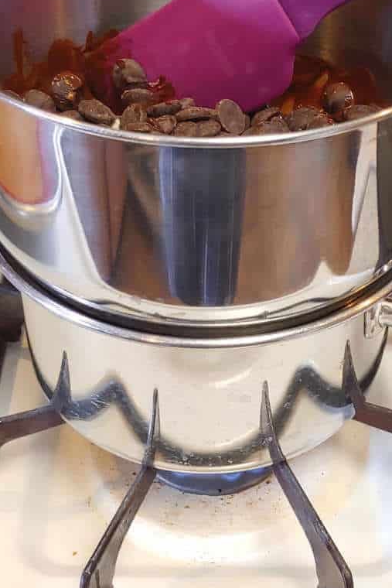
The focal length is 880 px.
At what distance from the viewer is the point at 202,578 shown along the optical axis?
1.51 feet

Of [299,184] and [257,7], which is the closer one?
[299,184]

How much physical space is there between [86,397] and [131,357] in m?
0.05

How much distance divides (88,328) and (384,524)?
200mm

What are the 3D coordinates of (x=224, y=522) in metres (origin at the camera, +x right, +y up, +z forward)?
(0.02, -0.13, 0.49)

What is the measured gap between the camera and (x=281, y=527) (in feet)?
1.61

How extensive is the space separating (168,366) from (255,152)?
0.14 meters

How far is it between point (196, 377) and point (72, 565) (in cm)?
12

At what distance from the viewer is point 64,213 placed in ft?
1.20

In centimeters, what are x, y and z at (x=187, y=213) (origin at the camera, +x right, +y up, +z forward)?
(0, 3, 34)

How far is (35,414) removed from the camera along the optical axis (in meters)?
0.50

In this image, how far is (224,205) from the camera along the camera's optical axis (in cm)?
34

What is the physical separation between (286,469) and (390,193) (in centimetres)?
17

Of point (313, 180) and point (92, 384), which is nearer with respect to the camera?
point (313, 180)

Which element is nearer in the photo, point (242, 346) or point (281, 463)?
point (242, 346)

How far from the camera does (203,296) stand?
14.5 inches

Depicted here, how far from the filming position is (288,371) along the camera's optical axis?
17.3 inches

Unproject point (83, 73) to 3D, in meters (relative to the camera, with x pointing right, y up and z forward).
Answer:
(-0.07, 0.14, 0.54)

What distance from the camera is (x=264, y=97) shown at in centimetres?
52

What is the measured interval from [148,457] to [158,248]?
155 mm

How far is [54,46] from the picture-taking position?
54cm
